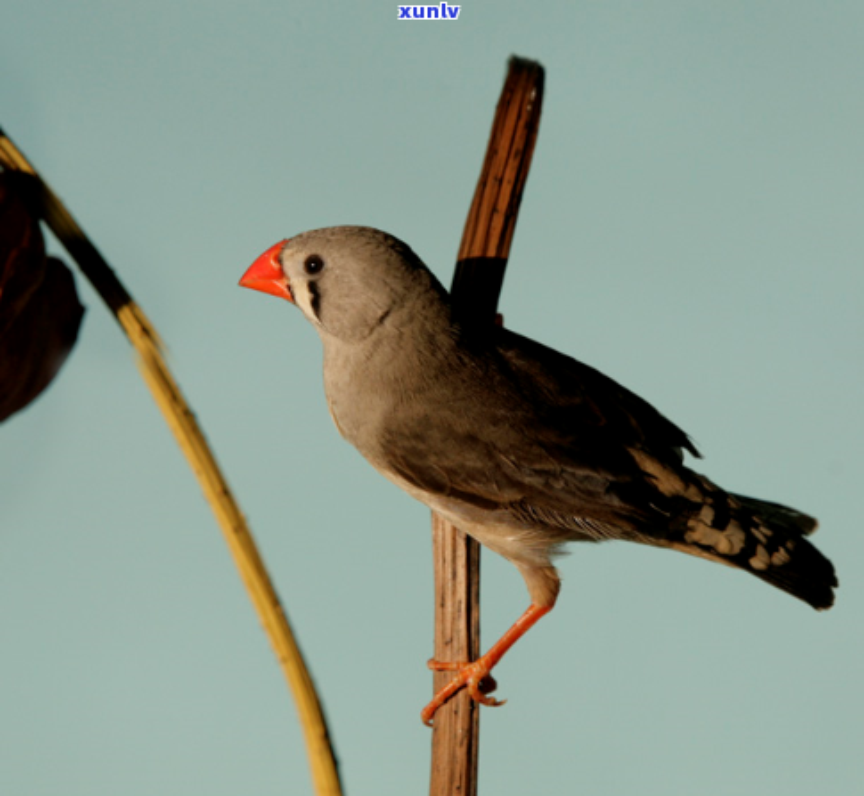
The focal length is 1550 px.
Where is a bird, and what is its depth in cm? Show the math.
Location: (513, 435)
Edges: (252, 269), (829, 606)
Apparent span = sqrt((829 - 252)**2 + (606 - 269)**2) = 668 px
True span ~ 10.3 cm
Distance = focal length * true span / apparent span = 1550 * 10.3 / 668 = 23.9 cm
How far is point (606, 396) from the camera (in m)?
0.25
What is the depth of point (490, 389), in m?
0.24
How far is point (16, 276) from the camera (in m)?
0.20
